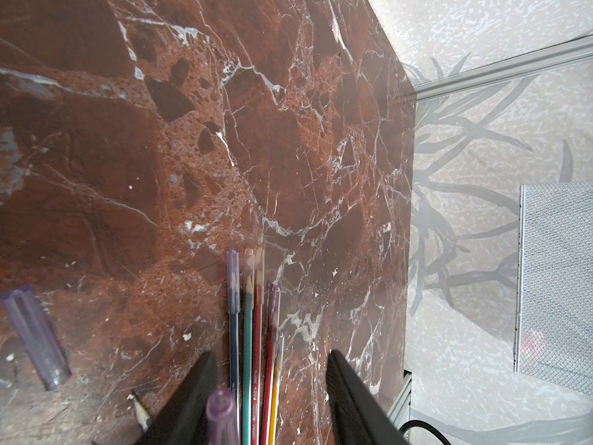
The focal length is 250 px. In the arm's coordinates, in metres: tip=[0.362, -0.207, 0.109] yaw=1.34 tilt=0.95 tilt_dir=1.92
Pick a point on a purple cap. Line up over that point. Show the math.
Purple cap: at (222, 413)
Spot straight below the gripper: (155, 307)
Offset right in the image ≈ -0.024 m (as if seen from straight overhead; perspective puts the point's pixel right of the landing spot)
Offset up in the image ≈ -0.005 m
Image right, in the arm's axes = (cos(yaw), sin(yaw)) = (cos(1.34), sin(1.34)) = (0.229, 0.973)
Image up, in the arm's axes = (-sin(yaw), cos(yaw)) = (-0.973, 0.229)
Move = offset right · image right + offset up · image up = -0.024 · (0.229, 0.973) + (-0.005) · (-0.973, 0.229) = (-0.001, -0.024) m
Goal = tip + move = (0.362, -0.207) + (-0.001, -0.024) = (0.361, -0.231) m
Distance to move = √((-0.001)² + (-0.024)²) = 0.024 m
Lined up already (within 0.02 m)? 0.024 ≥ 0.02, so no
